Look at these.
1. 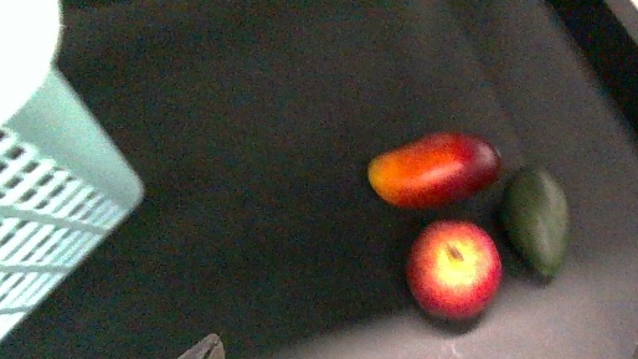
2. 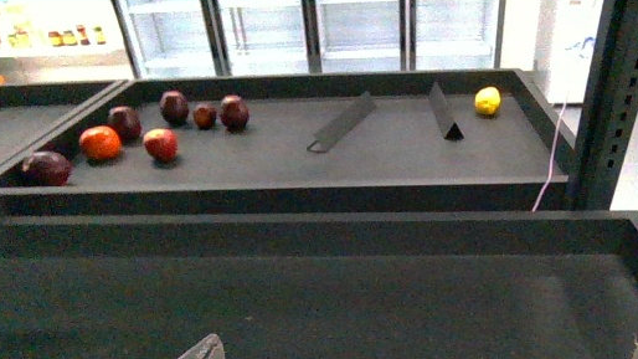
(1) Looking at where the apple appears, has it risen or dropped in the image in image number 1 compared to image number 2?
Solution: dropped
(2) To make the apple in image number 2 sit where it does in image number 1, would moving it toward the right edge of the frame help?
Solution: yes
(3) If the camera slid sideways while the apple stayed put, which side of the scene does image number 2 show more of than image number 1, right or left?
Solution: right
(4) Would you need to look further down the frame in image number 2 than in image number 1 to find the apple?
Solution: no
